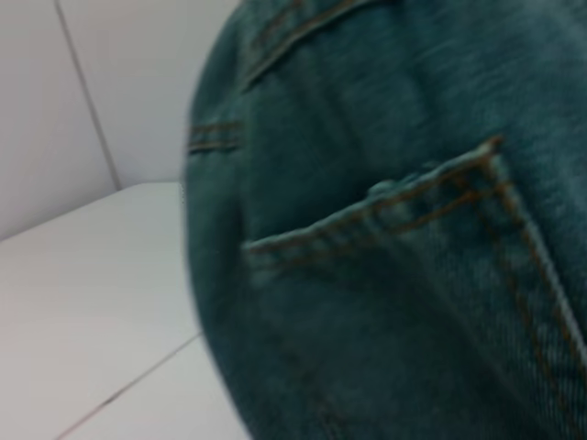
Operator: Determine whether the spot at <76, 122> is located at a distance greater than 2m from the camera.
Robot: nope
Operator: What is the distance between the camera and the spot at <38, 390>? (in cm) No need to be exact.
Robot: approximately 42cm
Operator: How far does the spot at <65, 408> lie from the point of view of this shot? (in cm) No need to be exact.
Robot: approximately 39cm
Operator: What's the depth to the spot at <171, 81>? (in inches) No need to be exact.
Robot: approximately 37in
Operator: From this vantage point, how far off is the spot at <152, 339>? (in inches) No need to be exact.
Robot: approximately 18in
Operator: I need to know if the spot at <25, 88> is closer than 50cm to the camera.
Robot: nope
